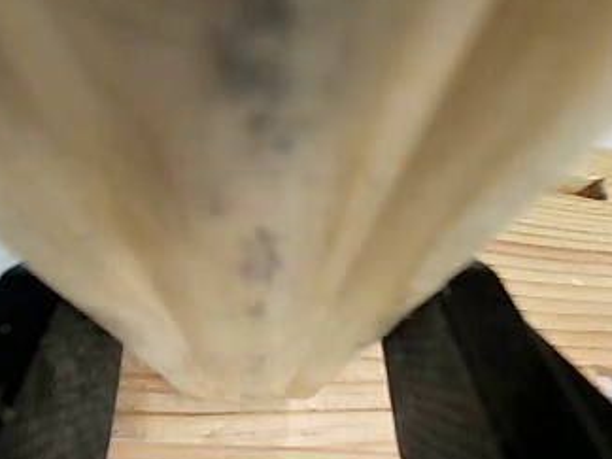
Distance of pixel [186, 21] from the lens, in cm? It's roughly 4.3 centimetres from the lens.
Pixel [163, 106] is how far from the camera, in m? 0.047 metres or so.
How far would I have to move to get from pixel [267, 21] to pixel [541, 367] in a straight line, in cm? I get 4.7 centimetres.
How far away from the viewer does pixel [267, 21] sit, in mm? 43 millimetres from the camera.
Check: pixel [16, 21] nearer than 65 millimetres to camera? Yes.
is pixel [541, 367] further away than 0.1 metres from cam No.
